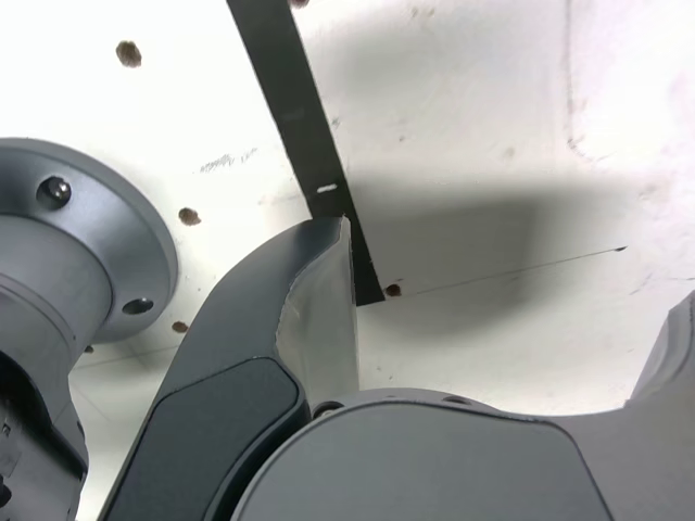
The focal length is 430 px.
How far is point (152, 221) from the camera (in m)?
0.182
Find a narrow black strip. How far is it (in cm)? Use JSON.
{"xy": [266, 26], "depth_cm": 14.6}
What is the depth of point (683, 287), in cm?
21.8
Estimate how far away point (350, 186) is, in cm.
18.1
